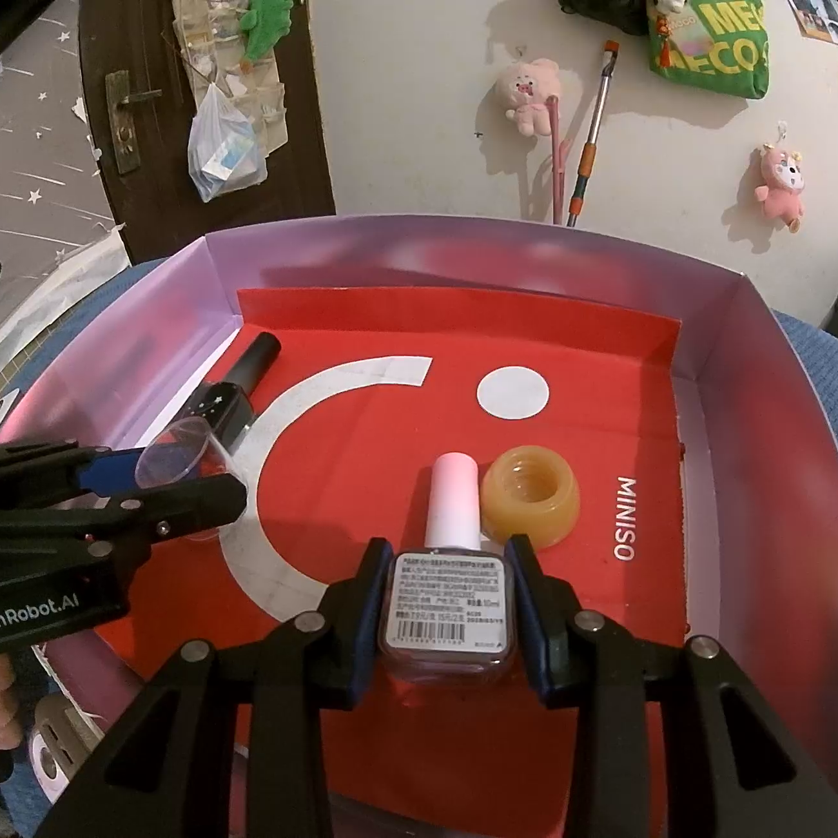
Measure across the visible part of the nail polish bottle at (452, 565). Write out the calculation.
Physical span ≈ 3.1 cm
Endpoints: (391, 567), (507, 564)
Span in the image = sqrt((507 - 391)^2 + (567 - 564)^2) = 116 px
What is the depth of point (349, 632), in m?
0.076
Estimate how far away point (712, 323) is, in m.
0.149
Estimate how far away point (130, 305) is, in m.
0.164
